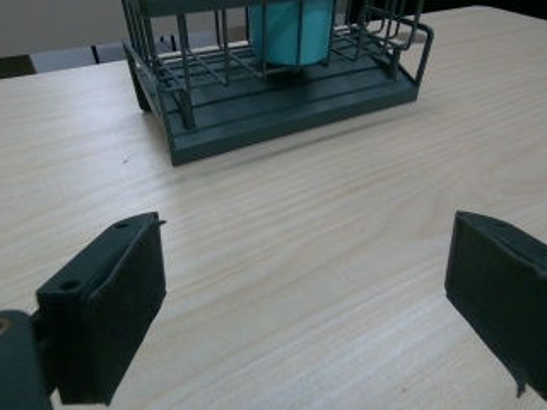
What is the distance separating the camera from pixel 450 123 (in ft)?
1.040

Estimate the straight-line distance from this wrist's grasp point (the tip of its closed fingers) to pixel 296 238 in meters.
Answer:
0.096

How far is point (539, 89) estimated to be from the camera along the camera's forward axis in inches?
14.71

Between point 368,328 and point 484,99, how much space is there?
0.957 feet

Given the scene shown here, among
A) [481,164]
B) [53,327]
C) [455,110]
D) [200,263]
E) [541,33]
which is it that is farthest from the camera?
[541,33]

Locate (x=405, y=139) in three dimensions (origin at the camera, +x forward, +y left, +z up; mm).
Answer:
(295, -106, 53)

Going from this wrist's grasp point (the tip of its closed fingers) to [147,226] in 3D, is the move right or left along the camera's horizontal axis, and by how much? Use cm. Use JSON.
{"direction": "left", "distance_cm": 4.1}

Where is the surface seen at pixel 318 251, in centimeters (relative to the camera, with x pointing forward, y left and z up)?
(20.3, -2.5, -2.6)

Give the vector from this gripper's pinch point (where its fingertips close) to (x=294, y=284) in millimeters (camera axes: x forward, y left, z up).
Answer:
(71, 0, -32)

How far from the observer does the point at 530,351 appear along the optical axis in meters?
0.071

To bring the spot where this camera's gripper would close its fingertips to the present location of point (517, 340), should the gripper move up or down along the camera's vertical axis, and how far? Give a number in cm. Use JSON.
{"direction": "down", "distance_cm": 2.0}

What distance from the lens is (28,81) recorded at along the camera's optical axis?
0.360 metres

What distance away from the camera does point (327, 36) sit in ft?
0.883

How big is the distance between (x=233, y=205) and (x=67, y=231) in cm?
9.4

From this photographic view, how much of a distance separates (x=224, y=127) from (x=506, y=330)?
0.225 meters

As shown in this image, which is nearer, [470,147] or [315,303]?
[315,303]

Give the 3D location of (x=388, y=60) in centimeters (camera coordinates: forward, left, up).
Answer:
(33.2, -10.4, 13.0)

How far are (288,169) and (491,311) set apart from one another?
0.187m

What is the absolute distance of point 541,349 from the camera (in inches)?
2.69

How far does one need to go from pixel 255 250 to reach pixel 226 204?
0.042 meters

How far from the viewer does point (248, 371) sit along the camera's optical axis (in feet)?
0.493

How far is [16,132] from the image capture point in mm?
286

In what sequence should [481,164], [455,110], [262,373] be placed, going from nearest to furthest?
[262,373] → [481,164] → [455,110]

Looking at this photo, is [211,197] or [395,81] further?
[395,81]

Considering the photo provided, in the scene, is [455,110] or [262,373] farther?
[455,110]

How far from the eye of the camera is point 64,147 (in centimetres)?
27.1

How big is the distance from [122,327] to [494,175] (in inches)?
10.61
